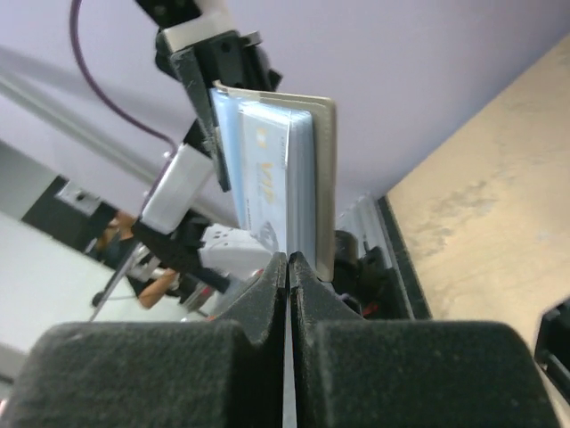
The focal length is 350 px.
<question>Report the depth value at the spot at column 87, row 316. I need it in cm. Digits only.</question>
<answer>263.2</answer>
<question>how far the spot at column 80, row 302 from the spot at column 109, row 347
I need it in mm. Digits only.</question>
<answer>3136</answer>
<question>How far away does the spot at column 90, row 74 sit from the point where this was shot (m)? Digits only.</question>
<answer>0.694</answer>
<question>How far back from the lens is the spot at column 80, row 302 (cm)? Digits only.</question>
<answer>265.7</answer>
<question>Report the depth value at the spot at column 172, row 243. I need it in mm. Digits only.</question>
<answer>550</answer>
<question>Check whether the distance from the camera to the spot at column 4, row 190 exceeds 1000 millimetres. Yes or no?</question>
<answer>Yes</answer>
